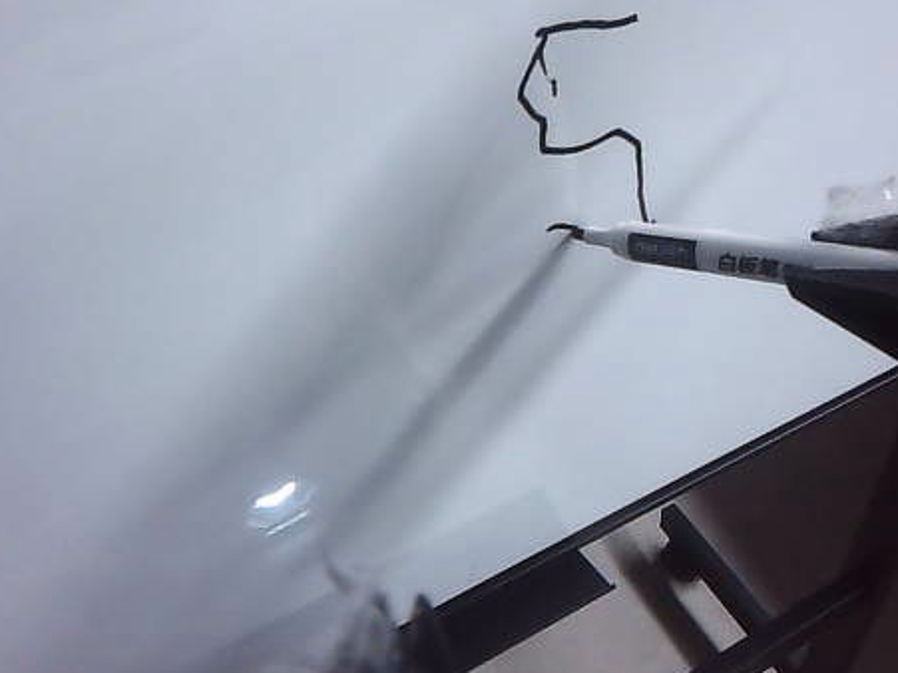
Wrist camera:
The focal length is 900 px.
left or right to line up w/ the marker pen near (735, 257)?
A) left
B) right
B) right
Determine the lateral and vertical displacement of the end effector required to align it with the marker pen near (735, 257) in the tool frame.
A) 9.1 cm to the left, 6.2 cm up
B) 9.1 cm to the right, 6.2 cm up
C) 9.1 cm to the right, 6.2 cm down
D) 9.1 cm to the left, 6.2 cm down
C) 9.1 cm to the right, 6.2 cm down
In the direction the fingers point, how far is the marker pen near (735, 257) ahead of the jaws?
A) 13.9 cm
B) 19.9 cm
B) 19.9 cm
